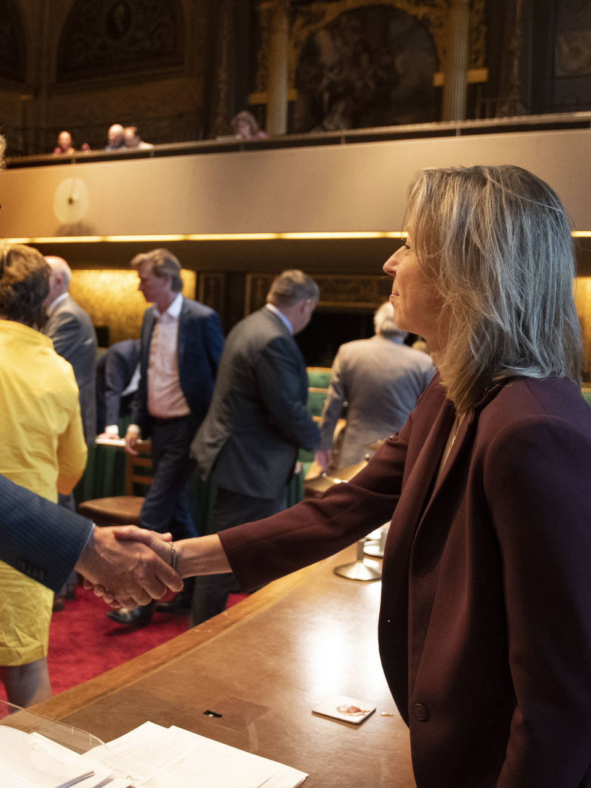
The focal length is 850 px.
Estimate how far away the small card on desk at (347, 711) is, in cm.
147.2
